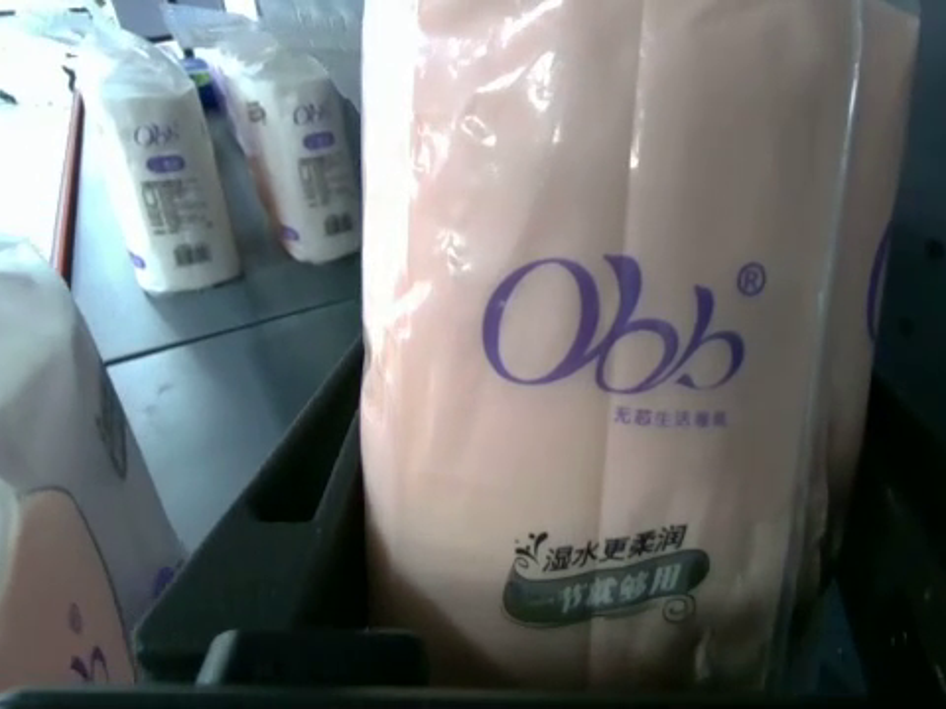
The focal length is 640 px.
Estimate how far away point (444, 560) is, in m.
0.079
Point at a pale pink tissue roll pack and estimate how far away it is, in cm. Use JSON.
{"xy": [633, 150], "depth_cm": 6.7}
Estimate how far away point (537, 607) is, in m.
0.078
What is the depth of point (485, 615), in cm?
7.9
